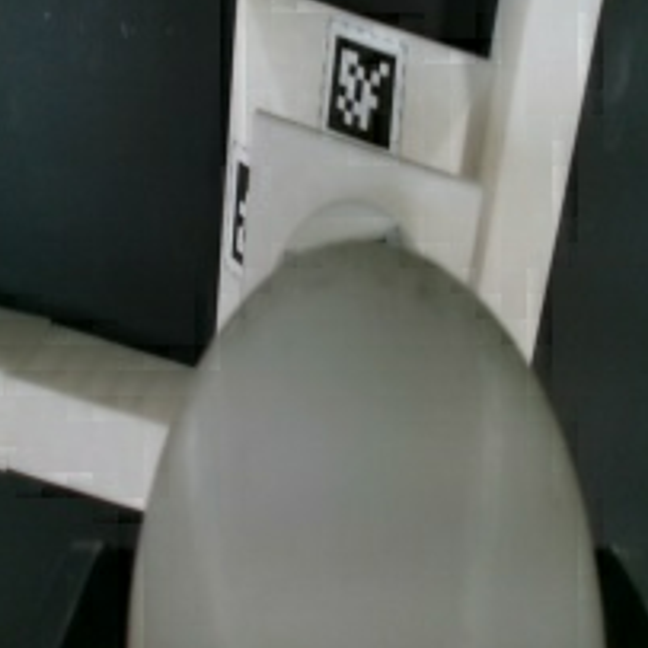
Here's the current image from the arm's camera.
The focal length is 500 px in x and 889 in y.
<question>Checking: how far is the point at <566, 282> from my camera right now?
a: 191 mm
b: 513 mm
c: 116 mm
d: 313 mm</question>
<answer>a</answer>
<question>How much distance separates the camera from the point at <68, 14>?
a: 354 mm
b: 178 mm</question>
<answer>b</answer>
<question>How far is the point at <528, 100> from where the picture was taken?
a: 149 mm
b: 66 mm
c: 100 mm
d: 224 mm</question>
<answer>a</answer>
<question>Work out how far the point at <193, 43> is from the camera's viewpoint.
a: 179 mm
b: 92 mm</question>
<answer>a</answer>
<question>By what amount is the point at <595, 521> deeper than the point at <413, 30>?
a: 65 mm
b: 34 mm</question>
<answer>b</answer>
